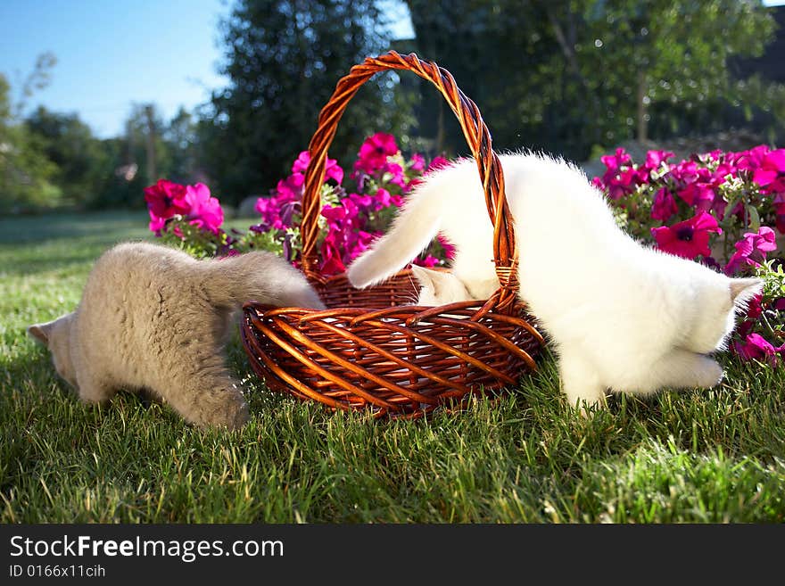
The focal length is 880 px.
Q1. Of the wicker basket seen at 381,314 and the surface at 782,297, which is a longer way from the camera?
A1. The surface at 782,297.

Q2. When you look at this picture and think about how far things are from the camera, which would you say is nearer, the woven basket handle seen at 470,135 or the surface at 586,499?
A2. The surface at 586,499.

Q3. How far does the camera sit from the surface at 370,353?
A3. 800 mm.

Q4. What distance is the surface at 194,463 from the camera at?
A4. 760 mm.

